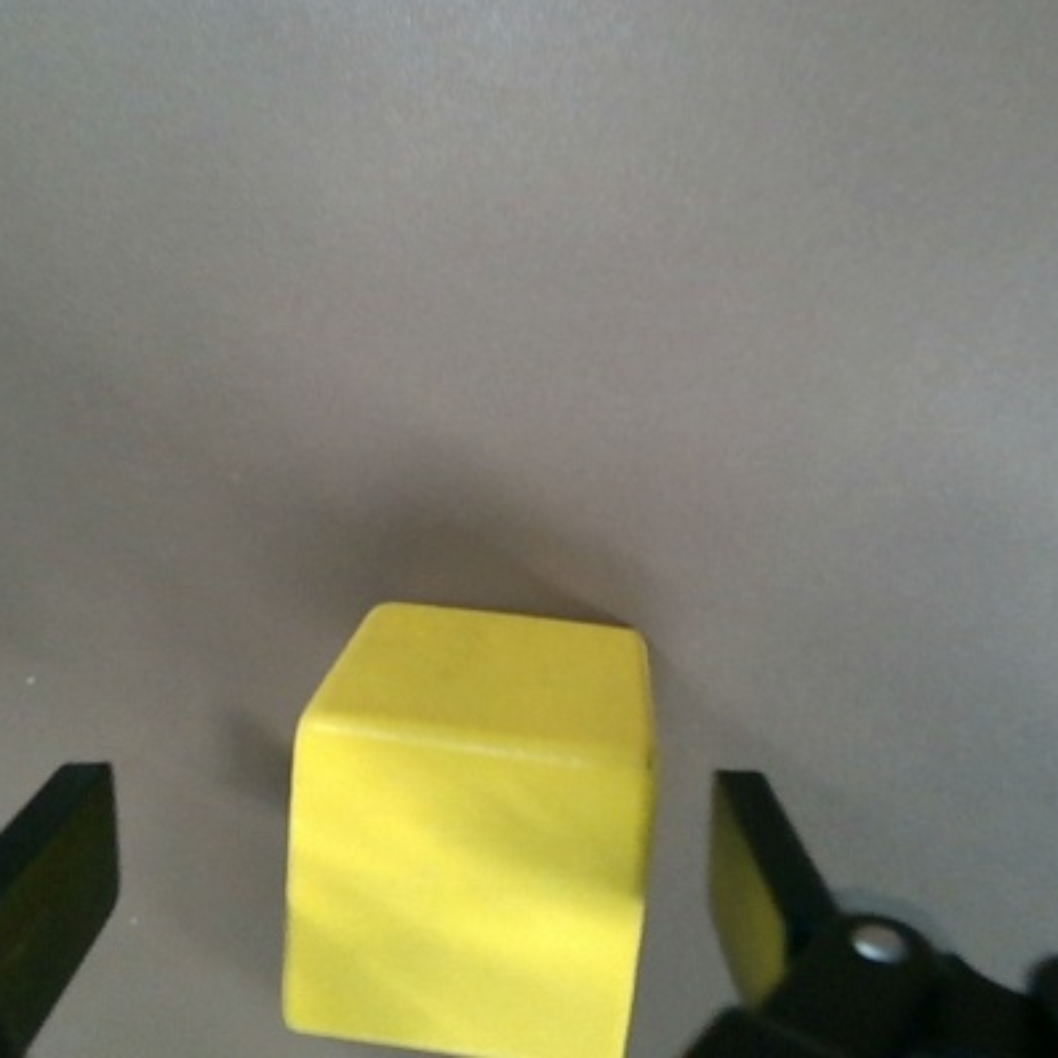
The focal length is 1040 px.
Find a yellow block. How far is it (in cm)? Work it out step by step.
Pixel: (475, 750)
Edges: (292, 816), (647, 850)
Apparent size = sqrt((647 - 292)^2 + (850 - 816)^2) = 357 px
True size: about 4.8 cm
Depth = focal length * true size / apparent size = 1040 * 4.8 / 357 = 14.0 cm
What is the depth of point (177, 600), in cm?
18.9
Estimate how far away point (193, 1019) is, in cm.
20.4
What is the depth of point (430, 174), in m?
0.172
